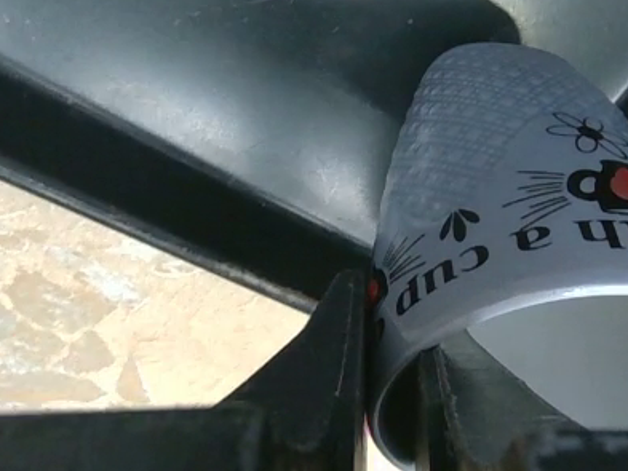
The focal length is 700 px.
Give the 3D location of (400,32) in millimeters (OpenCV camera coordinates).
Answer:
(23, -54, 181)

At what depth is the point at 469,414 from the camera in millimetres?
76

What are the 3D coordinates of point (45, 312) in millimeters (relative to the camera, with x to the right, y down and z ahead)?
(-80, 23, 221)

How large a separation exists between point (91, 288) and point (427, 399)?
15.8cm

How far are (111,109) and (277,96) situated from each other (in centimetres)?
4.3

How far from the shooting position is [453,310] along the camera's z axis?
10.0 cm

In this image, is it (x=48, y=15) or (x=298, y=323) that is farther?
(x=298, y=323)

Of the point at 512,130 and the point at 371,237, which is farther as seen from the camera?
the point at 371,237

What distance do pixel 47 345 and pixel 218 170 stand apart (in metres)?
0.082

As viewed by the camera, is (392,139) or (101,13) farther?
(392,139)

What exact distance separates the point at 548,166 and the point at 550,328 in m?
0.048

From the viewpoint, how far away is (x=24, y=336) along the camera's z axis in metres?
0.225

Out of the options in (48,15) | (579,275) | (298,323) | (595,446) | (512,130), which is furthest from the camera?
(298,323)

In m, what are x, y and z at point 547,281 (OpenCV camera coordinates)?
(0.033, 0.007, 0.095)

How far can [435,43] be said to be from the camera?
183 millimetres

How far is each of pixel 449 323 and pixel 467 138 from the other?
0.146 feet

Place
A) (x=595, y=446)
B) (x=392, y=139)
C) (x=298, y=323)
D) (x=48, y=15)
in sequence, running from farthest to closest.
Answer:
(x=298, y=323)
(x=392, y=139)
(x=48, y=15)
(x=595, y=446)

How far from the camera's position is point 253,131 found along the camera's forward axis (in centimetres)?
19.3

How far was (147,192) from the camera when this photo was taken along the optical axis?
186 mm

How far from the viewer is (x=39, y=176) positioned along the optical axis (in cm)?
17.1

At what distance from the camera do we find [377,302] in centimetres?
11.9

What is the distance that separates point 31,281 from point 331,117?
0.101 metres

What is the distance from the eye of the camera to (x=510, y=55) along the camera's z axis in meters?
0.156
